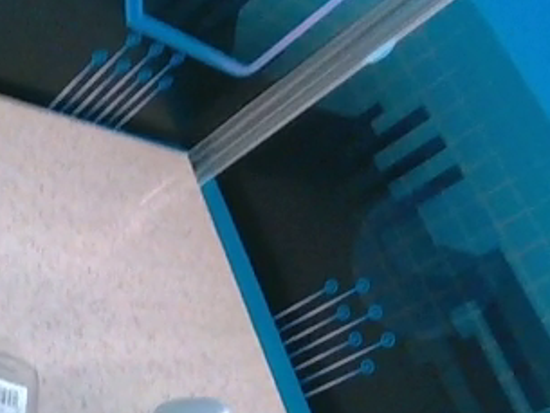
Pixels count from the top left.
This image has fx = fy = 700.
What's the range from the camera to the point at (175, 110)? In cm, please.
The camera's distance to the point at (175, 110) comes out to 90.7 cm.

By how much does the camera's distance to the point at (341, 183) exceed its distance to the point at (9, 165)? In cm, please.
From the camera, the point at (341, 183) is more distant than the point at (9, 165) by 23.1 cm.

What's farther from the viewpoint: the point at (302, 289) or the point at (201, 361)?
Of the point at (302, 289) and the point at (201, 361), the one with the larger depth is the point at (302, 289).

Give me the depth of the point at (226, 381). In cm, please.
The distance between the lens and the point at (226, 381) is 77.6 cm.

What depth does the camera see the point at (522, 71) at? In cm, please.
Measured from the camera, the point at (522, 71) is 81.4 cm away.

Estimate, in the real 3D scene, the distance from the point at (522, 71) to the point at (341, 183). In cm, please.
The point at (522, 71) and the point at (341, 183) sit about 24.3 cm from each other.

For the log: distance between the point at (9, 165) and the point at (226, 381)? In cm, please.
The vector from the point at (9, 165) to the point at (226, 381) has a length of 33.1 cm.

